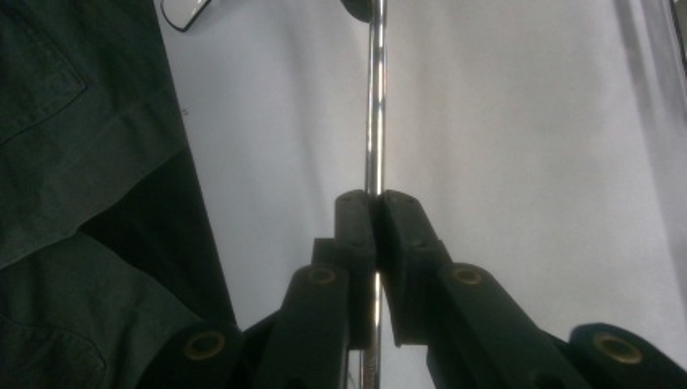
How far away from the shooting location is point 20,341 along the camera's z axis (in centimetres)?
20.1

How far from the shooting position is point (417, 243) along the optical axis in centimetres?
7.7

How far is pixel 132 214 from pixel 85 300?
2.28 inches

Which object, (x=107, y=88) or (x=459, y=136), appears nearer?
(x=459, y=136)

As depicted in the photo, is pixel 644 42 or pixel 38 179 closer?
pixel 644 42

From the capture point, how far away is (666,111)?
17.3cm

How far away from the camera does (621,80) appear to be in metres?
0.17

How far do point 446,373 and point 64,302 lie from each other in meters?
0.23

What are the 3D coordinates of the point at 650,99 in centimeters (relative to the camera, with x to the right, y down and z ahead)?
(15.2, -4.7, 17.3)

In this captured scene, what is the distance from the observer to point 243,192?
16.6cm

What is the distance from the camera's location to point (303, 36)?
0.543 feet

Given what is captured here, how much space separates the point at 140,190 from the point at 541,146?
220 millimetres

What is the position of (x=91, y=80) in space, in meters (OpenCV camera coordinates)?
(-0.146, -0.066, 0.202)

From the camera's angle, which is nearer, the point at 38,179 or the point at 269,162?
the point at 269,162

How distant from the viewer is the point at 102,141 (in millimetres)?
199

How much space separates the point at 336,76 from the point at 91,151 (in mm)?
146

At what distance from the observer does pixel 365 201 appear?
3.61 inches
